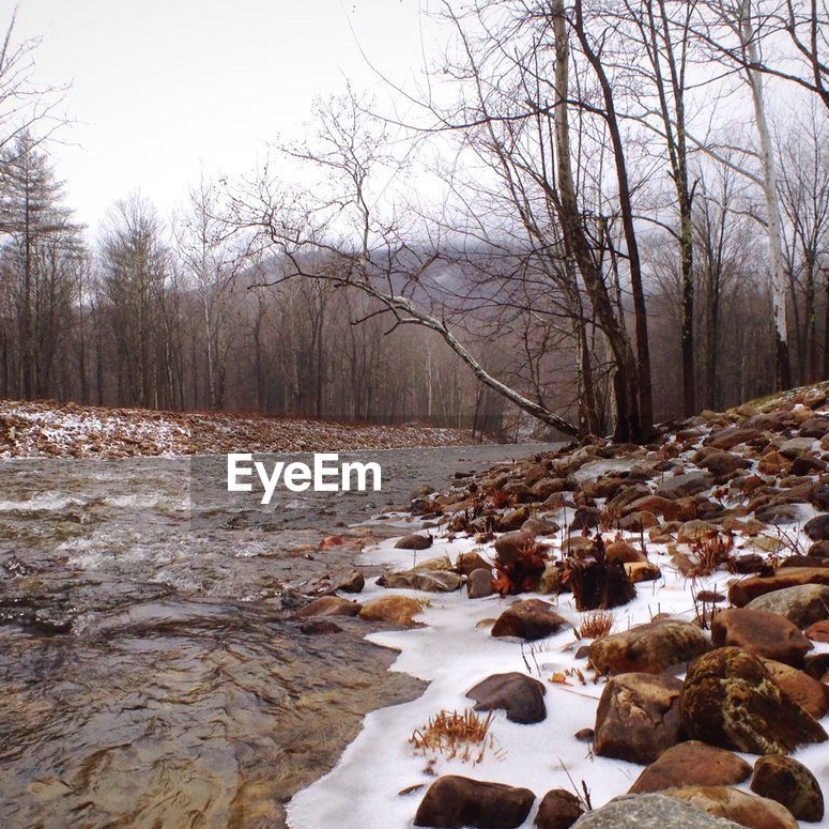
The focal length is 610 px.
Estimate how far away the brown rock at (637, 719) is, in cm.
197.5
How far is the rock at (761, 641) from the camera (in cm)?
223.8
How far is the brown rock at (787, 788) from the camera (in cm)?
153.1
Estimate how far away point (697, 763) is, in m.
1.680
